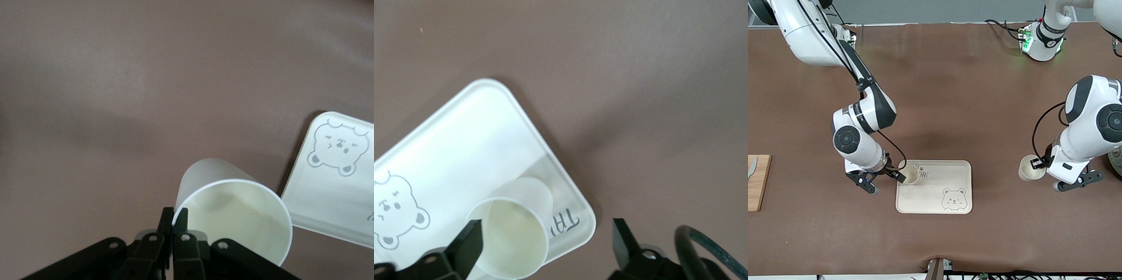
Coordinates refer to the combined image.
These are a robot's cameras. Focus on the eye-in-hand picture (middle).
Prompt: How far apart are the fingertips and the tray at (462, 146)? (in inches) Roughly is fine.
Response: 6 inches.

